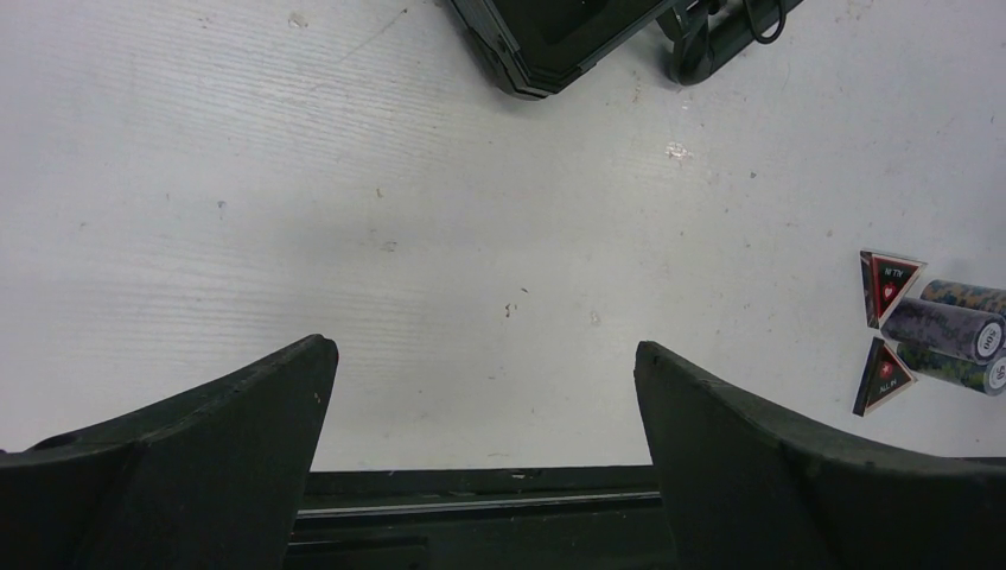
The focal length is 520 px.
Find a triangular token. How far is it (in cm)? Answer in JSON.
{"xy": [892, 272], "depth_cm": 42.1}
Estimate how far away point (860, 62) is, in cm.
37.2
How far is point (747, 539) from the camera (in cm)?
7.9
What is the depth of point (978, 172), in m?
0.439
